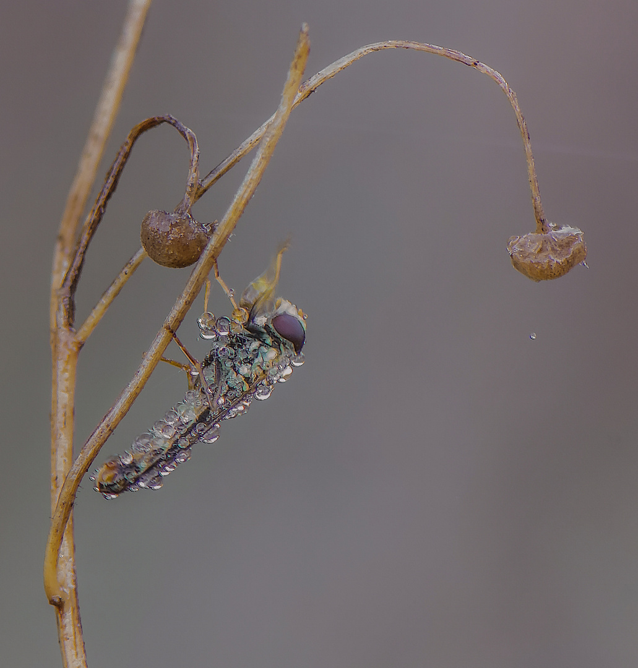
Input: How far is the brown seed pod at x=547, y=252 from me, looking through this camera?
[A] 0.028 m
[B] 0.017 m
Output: [A] 0.028 m
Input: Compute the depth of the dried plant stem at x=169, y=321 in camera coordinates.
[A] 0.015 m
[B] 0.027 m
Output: [B] 0.027 m
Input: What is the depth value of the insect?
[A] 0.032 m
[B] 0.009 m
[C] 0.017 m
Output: [A] 0.032 m
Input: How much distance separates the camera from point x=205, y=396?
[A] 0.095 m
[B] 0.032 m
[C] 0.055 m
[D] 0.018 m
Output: [B] 0.032 m
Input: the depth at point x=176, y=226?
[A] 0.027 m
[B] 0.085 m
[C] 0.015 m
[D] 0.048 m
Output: [A] 0.027 m
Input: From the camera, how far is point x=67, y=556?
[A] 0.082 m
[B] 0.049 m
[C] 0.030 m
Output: [C] 0.030 m
